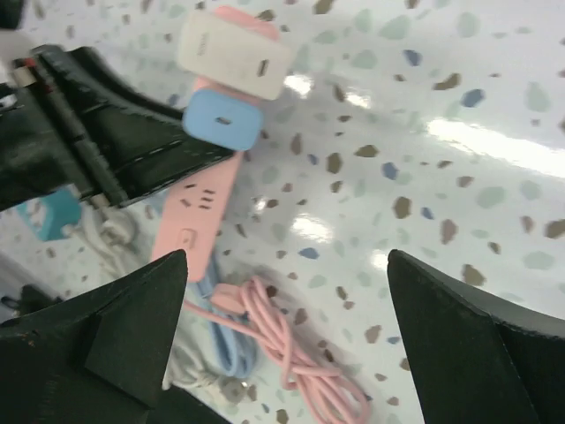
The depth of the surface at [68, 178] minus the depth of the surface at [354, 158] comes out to -9.0 cm.
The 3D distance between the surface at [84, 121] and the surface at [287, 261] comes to 21.1 cm.
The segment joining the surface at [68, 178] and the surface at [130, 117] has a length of 5.5 cm.
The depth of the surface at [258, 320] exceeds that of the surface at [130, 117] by 10.4 cm.
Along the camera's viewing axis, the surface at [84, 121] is 20.6 cm out.
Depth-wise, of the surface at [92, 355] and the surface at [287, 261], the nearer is the surface at [92, 355].
